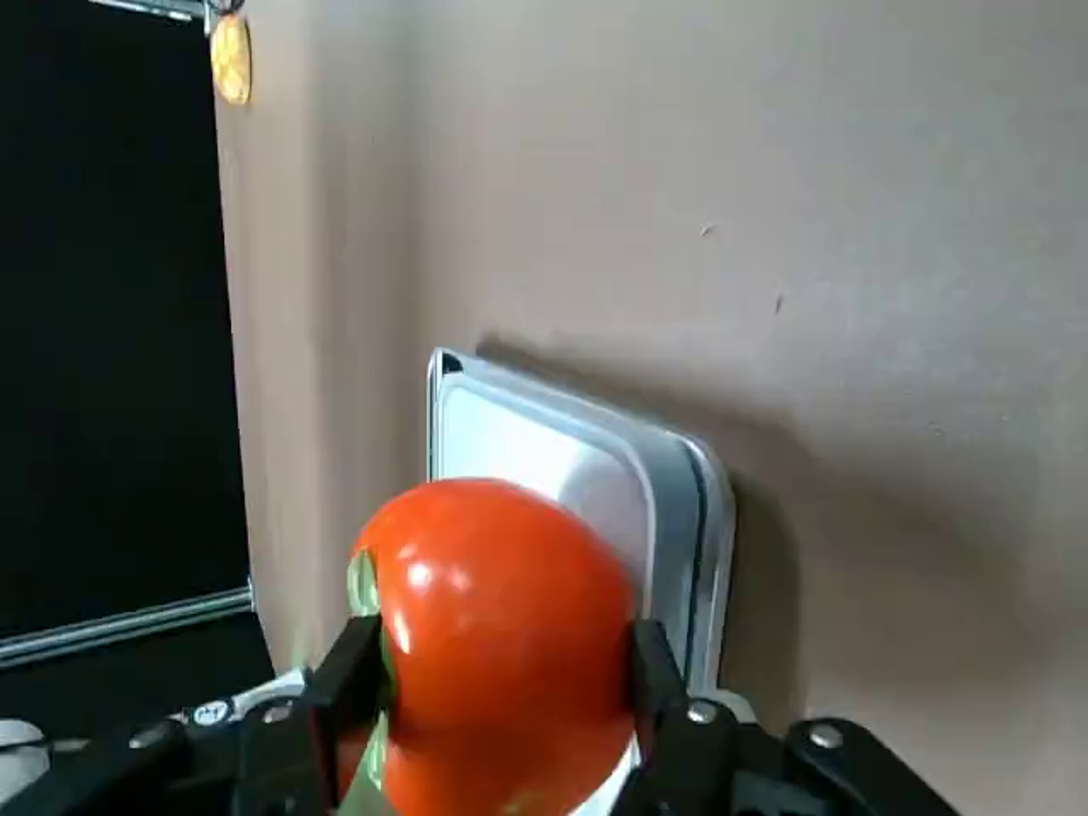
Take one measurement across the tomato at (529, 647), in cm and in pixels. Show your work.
True size ≈ 5.0 cm
Endpoints: (385, 647), (626, 647)
Size in pixels = 626 − 385 = 241 px
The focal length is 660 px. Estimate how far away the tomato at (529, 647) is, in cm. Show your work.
Distance from the camera = focal length × true size ÷ size in pixels = 660 × 5.0 ÷ 241 = 13.7 cm
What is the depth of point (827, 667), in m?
0.169
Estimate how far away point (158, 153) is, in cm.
103.5
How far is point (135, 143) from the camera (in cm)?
101.5
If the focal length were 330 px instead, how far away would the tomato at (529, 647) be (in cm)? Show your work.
Distance from the camera = focal length × true size ÷ size in pixels = 330 × 5.0 ÷ 241 = 6.8 cm
